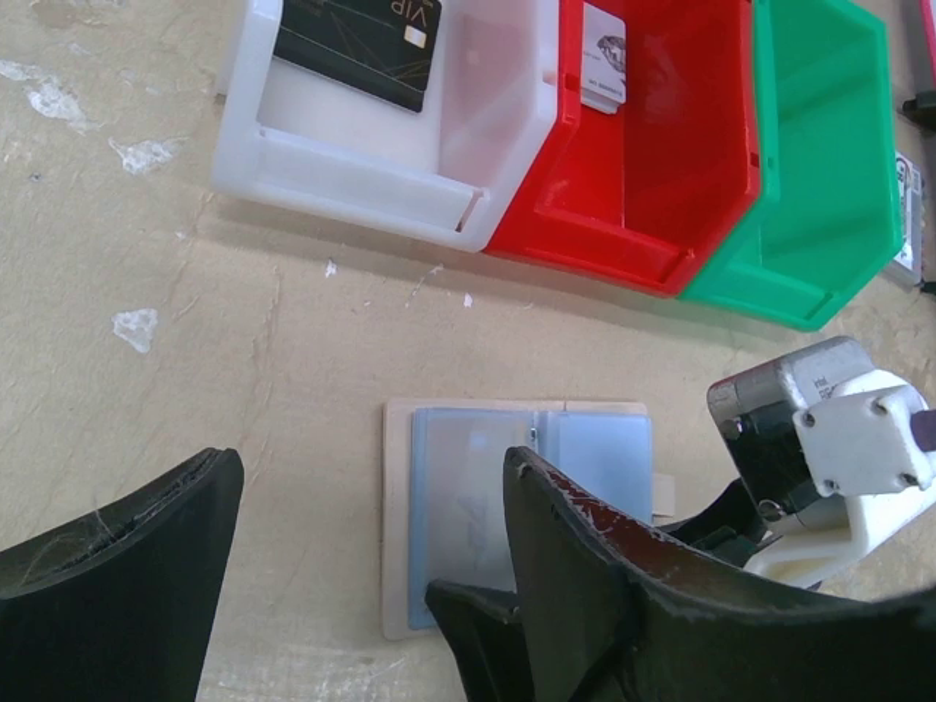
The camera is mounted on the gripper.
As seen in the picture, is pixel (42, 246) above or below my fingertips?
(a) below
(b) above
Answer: b
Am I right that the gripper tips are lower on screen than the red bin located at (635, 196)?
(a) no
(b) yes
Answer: b
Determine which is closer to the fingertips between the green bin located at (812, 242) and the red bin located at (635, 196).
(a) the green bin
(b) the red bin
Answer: b
